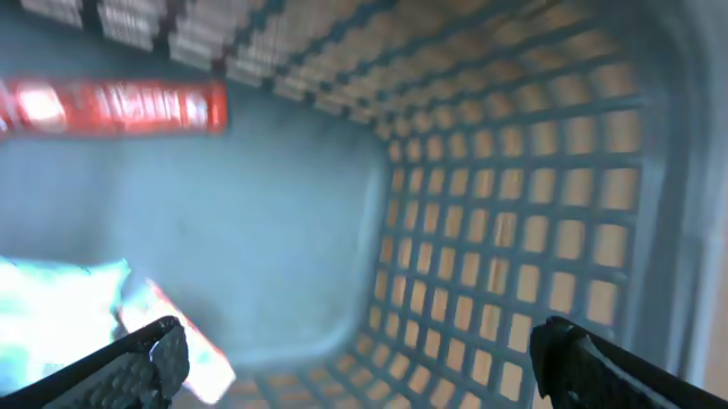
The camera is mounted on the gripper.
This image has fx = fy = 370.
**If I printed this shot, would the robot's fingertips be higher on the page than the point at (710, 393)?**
Yes.

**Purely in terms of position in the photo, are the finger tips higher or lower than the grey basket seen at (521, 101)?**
Lower.

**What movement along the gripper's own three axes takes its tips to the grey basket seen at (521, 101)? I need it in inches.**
Right by 4.1 in, up by 1.1 in and forward by 7.0 in.

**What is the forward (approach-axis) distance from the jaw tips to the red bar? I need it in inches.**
Around 6.2 in.

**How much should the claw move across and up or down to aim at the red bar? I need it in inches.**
Left by 6.4 in and up by 1.0 in.

